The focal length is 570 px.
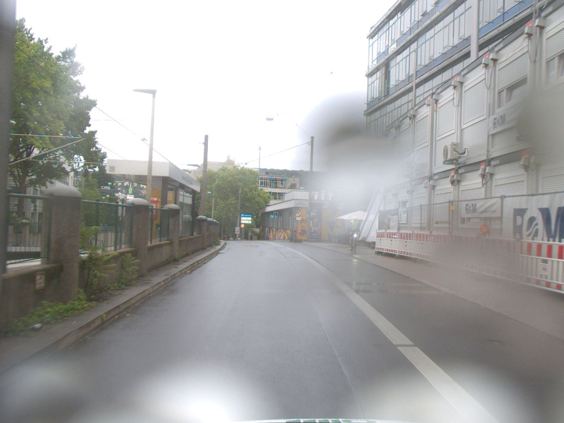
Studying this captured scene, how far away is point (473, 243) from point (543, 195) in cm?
350

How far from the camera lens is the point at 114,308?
27.5 ft

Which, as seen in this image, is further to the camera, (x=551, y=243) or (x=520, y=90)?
(x=520, y=90)

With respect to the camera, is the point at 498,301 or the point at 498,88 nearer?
the point at 498,301

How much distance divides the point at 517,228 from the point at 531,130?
8.00 feet

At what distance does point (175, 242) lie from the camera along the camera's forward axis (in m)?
16.8

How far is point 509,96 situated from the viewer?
45.8 ft

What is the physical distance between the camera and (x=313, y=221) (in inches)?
2449

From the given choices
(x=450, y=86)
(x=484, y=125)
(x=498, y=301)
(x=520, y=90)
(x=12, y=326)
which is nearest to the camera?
(x=12, y=326)

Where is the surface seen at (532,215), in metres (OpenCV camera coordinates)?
(5.44, 0.08, 12.19)

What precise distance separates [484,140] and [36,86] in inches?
1441

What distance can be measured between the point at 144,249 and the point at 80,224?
4.40 m

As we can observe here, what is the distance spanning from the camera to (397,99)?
4606cm

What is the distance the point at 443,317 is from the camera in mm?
8448

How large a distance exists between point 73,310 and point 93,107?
167ft

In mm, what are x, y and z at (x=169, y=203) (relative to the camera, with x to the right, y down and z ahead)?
(-3191, -209, 16330)

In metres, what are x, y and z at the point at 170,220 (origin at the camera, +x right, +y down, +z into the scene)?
(-3.23, 0.24, 16.62)

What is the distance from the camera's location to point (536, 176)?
12211mm

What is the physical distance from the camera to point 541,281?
37.4 ft

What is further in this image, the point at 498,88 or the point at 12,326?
the point at 498,88

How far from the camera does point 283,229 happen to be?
7826 centimetres

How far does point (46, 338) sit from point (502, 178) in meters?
11.4

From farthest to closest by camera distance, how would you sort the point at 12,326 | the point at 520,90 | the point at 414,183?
the point at 414,183 > the point at 520,90 > the point at 12,326
